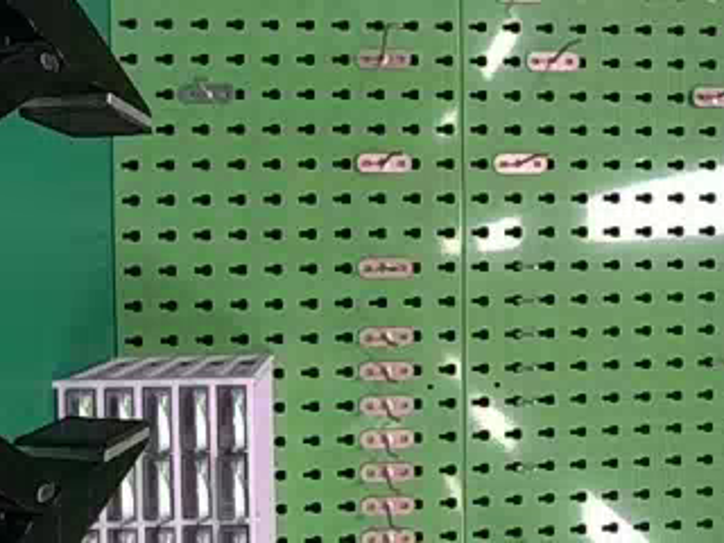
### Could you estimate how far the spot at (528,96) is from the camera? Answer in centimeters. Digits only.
69.9

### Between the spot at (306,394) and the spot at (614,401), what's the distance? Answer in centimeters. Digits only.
46.4

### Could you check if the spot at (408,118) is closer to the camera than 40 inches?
Yep

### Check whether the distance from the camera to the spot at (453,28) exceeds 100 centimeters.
Nope

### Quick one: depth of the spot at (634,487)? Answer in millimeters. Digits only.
716

